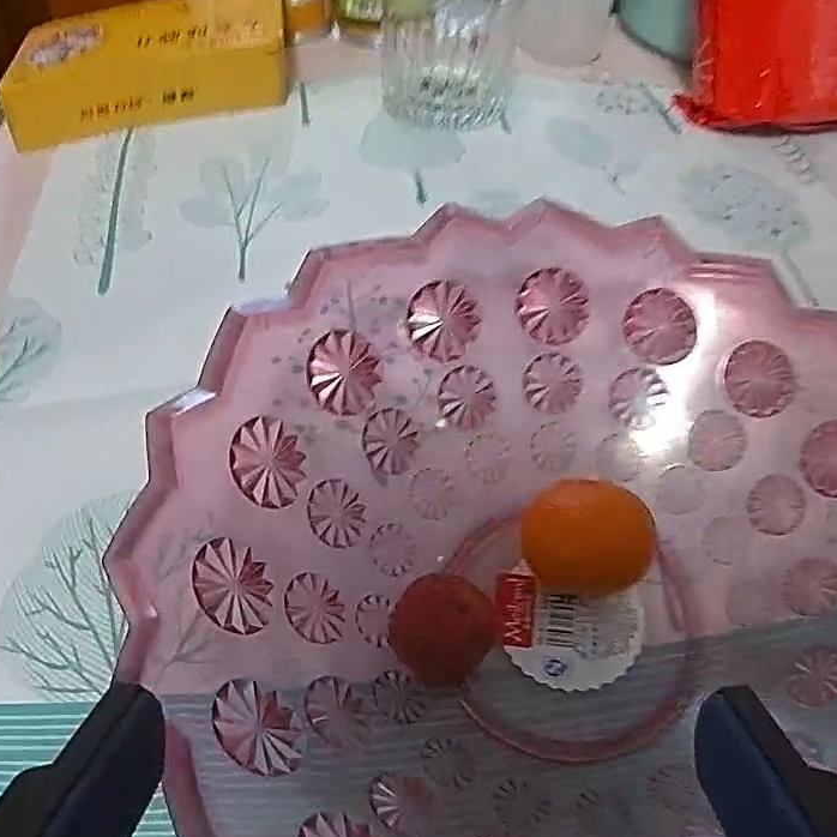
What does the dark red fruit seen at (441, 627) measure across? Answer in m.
About 0.033 metres
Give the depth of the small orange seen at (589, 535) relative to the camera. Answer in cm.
About 22.4 centimetres
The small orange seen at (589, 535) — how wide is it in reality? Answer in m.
About 0.044 metres
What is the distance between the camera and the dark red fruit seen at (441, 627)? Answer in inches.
About 8.7 inches
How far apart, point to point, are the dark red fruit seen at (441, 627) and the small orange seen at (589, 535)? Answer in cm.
About 5.3 centimetres
